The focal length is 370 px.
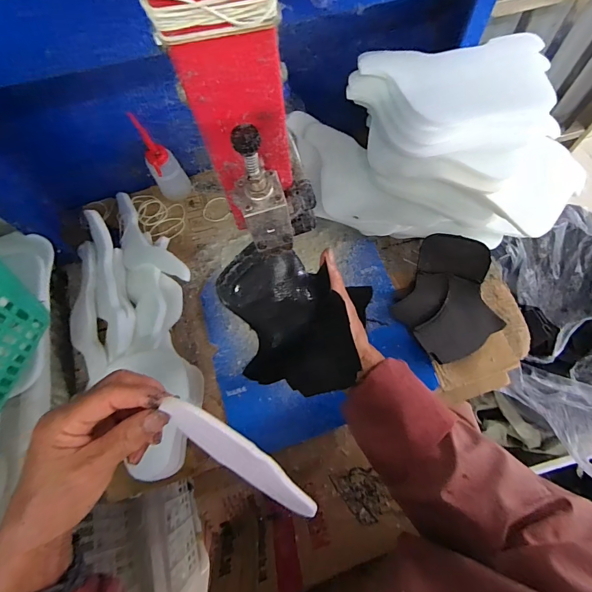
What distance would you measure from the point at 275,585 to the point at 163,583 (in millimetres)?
398

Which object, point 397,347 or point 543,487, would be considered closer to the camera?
point 543,487

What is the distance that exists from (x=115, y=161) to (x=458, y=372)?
27.08 inches

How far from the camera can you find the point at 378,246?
60.8cm

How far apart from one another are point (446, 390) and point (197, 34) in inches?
20.12

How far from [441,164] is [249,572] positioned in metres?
0.554

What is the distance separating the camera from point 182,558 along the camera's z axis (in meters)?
0.898

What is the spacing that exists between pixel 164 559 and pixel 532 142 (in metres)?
0.923

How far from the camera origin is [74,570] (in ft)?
0.975

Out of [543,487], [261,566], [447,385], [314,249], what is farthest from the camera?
[314,249]

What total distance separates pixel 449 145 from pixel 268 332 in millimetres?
313

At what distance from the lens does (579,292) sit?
2.769ft

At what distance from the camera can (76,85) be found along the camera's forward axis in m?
0.588

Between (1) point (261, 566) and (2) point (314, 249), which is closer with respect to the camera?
(1) point (261, 566)

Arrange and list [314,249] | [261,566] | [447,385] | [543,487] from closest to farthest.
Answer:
[543,487] → [261,566] → [447,385] → [314,249]

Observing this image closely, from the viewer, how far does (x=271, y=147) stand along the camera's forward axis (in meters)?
0.273

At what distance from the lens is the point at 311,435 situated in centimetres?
53.3

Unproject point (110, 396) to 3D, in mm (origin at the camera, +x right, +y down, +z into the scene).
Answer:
(-134, 72, 276)

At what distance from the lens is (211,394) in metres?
0.549

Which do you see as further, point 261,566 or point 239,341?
point 239,341

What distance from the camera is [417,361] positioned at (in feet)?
1.792

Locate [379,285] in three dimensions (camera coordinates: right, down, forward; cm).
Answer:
(13.3, -1.7, 58.4)

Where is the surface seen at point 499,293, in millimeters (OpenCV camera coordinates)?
(327, -6, 584)
